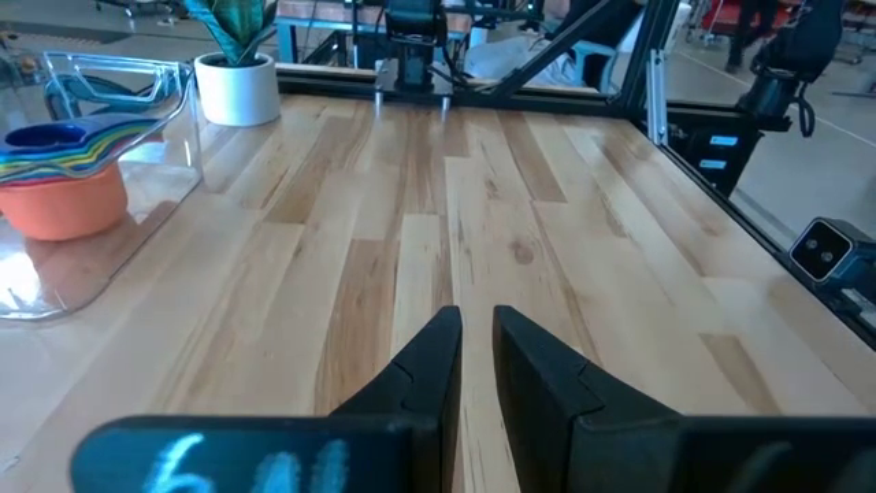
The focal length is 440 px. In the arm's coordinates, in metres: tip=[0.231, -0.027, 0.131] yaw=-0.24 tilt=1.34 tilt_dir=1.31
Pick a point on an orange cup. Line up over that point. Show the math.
Orange cup: at (56, 211)
Going straight down, the gripper lands: below the picture
Gap right in the picture: about -0.298 m
Gap up in the picture: about 0.216 m
Picture right, in the arm's axes = (cos(yaw), sin(yaw)) = (cos(-0.24), sin(-0.24)) = (0.971, -0.238)
Picture up, in the arm's axes = (-sin(yaw), cos(yaw)) = (0.238, 0.971)
Move = gap right * picture right + gap up * picture up = -0.298 * (0.971, -0.238) + 0.216 * (0.238, 0.971) = (-0.238, 0.281) m
New position = tip + move = (0.231, -0.027) + (-0.238, 0.281) = (-0.007, 0.254) m
Distance to move = sqrt((-0.238)^2 + 0.281^2) = 0.368 m
Lined up to begin with (within 0.02 m)? 0.368 >= 0.02, so no
